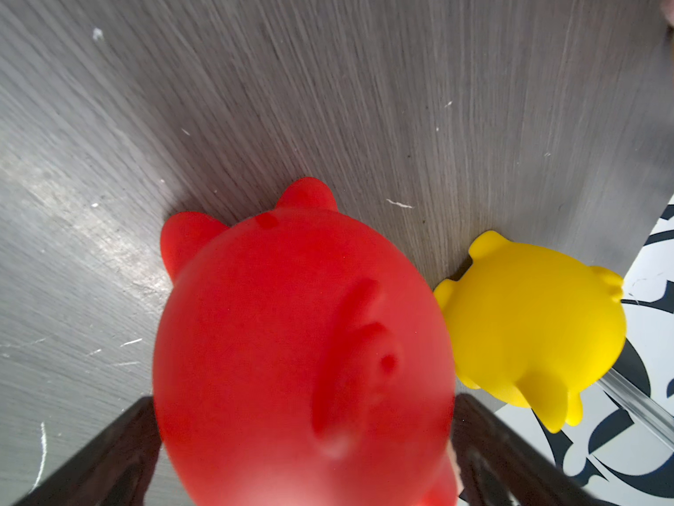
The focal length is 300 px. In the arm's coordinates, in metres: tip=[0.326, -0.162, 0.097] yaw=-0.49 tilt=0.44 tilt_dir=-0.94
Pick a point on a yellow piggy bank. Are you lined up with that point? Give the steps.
Yellow piggy bank: pixel (531, 308)
Where the gripper would land: (238, 253)
Error right in the picture ≈ 0.169 m
Error up in the picture ≈ -0.048 m
Picture right, in the arm's axes = (cos(yaw), sin(yaw)) = (cos(-0.49), sin(-0.49)) = (0.882, -0.471)
Picture up, in the arm's axes = (-sin(yaw), cos(yaw)) = (0.471, 0.882)
Move = error right × picture right + error up × picture up = 0.169 × (0.882, -0.471) + (-0.048) × (0.471, 0.882) = (0.126, -0.122) m
Goal = tip + move = (0.326, -0.162) + (0.126, -0.122) = (0.452, -0.284) m
Length of the move = √(0.126² + (-0.122)²) = 0.175 m
Lined up (within 0.02 m)? 0.175 ≥ 0.02, so no
